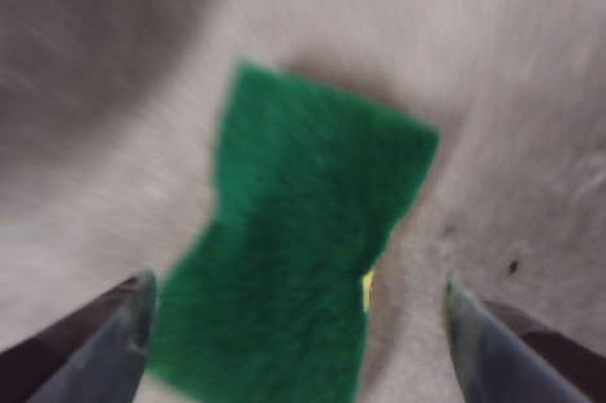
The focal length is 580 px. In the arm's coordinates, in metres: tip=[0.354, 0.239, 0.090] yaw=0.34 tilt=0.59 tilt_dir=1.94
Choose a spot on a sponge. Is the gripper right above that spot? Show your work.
Sponge: at (259, 329)
Spot straight below the gripper: (300, 289)
Error right in the picture: about -0.012 m
Error up in the picture: about -0.012 m
Picture right, in the arm's axes = (cos(yaw), sin(yaw)) = (cos(0.34), sin(0.34)) = (0.943, 0.333)
Picture up, in the arm's axes = (-sin(yaw), cos(yaw)) = (-0.333, 0.943)
Move = error right * picture right + error up * picture up = -0.012 * (0.943, 0.333) + (-0.012) * (-0.333, 0.943) = (-0.007, -0.015) m
New position = tip + move = (0.354, 0.239) + (-0.007, -0.015) = (0.347, 0.224) m
Distance to move = sqrt((-0.007)^2 + (-0.015)^2) = 0.017 m
Lined up (within 0.02 m)? 0.017 < 0.02, so yes
